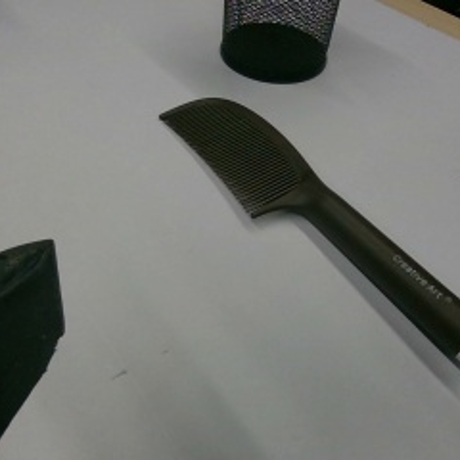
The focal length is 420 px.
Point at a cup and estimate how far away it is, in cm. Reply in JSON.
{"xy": [276, 31], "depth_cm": 27.6}
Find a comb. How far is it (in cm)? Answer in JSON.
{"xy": [259, 167], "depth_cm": 23.5}
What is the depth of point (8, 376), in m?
0.068
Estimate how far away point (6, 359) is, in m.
0.067
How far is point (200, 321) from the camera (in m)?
0.180
